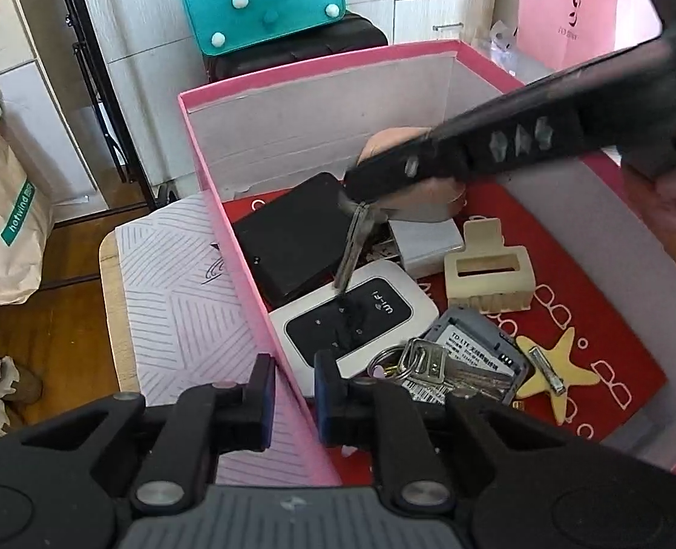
Input: Distance from the pink paper bag at (x=568, y=10) to the yellow star at (x=560, y=366)?
(a) 170 centimeters
(b) 94 centimeters
Output: b
Input: Which lies at a shorter distance from the camera: the yellow star at (x=560, y=366) or the black case at (x=289, y=241)?
(a) the black case
(b) the yellow star
Output: b
Input: Say the depth of the pink paper bag at (x=568, y=10).
(a) 159 centimeters
(b) 79 centimeters
(c) 637 centimeters
(d) 318 centimeters
Output: b
